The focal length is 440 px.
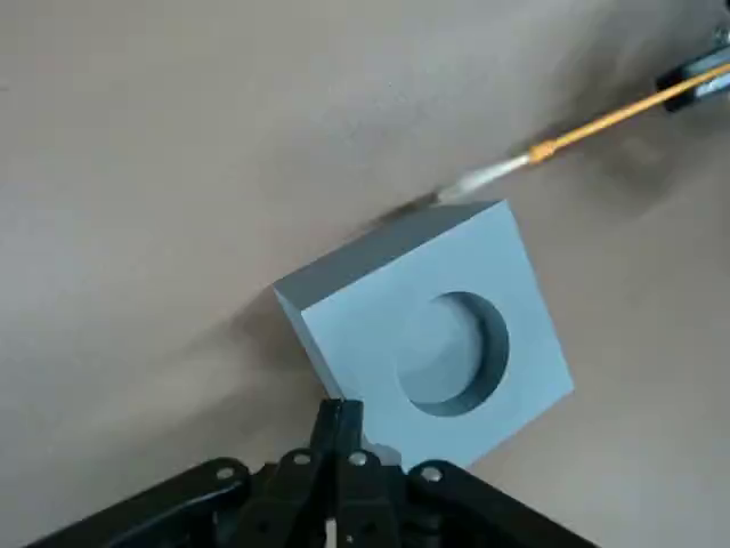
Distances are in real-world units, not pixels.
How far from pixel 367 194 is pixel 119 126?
117 mm

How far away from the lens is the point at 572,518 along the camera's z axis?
0.30 metres

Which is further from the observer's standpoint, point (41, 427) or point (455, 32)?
point (455, 32)

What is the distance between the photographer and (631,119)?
10.78 inches

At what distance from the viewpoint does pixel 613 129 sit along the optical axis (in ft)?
0.89

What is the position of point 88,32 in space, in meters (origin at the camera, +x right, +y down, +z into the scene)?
(-0.117, -0.104, 0.184)

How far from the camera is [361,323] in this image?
156 millimetres

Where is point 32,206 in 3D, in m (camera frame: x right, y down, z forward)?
(-0.142, -0.032, 0.186)

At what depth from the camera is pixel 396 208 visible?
0.771 feet

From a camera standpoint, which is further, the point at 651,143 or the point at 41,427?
the point at 651,143

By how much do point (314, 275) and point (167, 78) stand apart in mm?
110

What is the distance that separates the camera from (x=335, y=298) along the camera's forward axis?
15.2 centimetres

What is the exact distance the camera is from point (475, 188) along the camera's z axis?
247mm

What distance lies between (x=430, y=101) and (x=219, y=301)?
0.15 m

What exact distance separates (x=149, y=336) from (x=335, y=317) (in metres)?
0.11

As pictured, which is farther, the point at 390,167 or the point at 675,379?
the point at 675,379

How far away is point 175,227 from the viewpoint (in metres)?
0.20

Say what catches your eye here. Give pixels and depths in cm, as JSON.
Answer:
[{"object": "pale bristles", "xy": [479, 184], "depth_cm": 24.8}]
